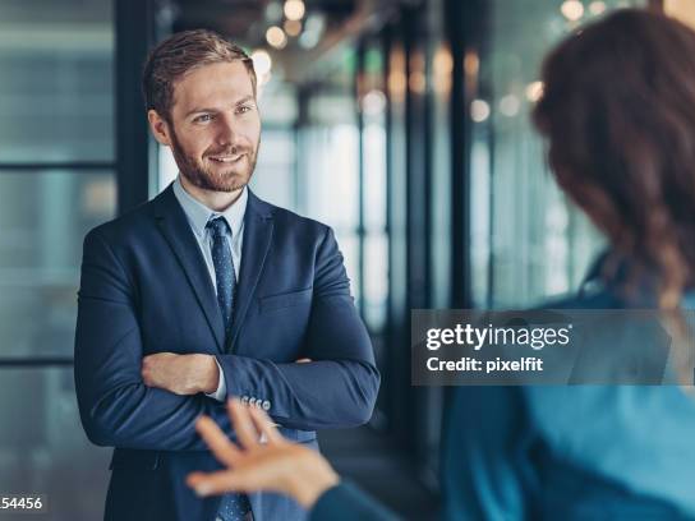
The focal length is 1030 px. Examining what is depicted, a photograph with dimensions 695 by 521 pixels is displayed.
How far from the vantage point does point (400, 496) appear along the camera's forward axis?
222 inches

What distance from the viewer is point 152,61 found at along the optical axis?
6.00 ft

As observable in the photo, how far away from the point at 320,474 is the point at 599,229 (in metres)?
0.39

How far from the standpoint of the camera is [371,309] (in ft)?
28.4

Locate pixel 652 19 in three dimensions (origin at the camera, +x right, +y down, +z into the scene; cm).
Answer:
(31, -25, 107)

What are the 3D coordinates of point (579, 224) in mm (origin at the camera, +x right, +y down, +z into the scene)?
(642, -101, 2869)

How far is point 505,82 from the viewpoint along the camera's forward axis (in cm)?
412

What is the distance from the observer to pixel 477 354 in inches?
79.2

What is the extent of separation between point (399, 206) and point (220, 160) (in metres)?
4.95

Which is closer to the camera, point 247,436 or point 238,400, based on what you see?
point 247,436

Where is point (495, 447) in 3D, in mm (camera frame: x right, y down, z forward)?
(146, 185, 1021)

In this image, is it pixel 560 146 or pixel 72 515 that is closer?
pixel 560 146

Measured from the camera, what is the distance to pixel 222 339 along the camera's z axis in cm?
180

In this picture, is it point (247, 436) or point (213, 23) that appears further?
point (213, 23)

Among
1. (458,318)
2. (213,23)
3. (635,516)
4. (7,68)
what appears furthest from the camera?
(213,23)

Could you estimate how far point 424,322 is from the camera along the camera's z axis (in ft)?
7.60

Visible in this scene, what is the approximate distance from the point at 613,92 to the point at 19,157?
6.82 ft

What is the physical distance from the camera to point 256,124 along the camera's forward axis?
1843 millimetres

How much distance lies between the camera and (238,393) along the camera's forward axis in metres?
1.70

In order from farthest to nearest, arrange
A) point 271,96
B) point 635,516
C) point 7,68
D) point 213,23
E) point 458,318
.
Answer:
1. point 271,96
2. point 213,23
3. point 7,68
4. point 458,318
5. point 635,516

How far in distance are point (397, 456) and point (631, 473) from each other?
583 cm

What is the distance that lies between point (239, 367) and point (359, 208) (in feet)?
21.5

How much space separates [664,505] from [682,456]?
6cm
